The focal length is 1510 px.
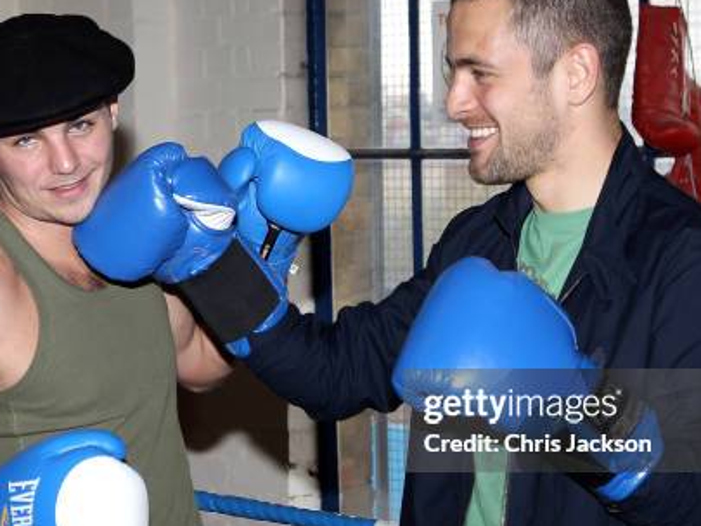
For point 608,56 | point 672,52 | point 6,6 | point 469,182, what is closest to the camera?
point 608,56

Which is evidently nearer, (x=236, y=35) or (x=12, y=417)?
(x=12, y=417)

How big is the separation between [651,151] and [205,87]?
4.10ft

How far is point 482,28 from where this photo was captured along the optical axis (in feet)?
5.93

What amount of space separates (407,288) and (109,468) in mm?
562

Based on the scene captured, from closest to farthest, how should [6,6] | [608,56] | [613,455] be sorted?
[613,455], [608,56], [6,6]

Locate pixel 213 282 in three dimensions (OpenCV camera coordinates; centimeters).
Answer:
(-17, 2, 189)

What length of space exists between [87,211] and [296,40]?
6.24 feet

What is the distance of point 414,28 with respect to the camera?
139 inches

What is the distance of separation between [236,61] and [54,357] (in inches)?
83.0

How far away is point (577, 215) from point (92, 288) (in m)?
0.59

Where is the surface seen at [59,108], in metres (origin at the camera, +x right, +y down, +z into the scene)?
(-0.33, -0.18, 1.73)

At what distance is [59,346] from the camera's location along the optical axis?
5.72ft

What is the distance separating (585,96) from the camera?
5.89 ft

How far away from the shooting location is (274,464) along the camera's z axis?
3.76 meters

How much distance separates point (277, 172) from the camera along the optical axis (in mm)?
1973

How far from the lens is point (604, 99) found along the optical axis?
5.97 feet

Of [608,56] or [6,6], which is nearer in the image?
[608,56]

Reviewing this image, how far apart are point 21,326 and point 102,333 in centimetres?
12

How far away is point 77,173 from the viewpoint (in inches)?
71.5

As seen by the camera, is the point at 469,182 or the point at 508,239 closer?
the point at 508,239

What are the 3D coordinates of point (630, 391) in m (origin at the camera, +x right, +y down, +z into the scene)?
(0.29, 0.13, 1.56)

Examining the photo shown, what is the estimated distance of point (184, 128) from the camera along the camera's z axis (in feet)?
12.7
